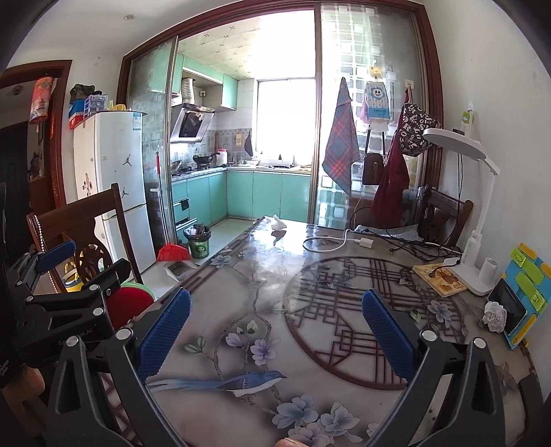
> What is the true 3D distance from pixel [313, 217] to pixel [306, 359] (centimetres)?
Best guess: 112.6 centimetres.
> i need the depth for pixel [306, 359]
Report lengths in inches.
About 11.1 inches.
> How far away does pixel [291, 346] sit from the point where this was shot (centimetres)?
I'd say 30.8 centimetres.
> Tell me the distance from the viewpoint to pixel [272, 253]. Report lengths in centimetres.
Estimated at 60.8 centimetres.
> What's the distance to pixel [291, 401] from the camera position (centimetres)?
Roughly 21.3 centimetres from the viewpoint.
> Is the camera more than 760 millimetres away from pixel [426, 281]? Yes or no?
No.
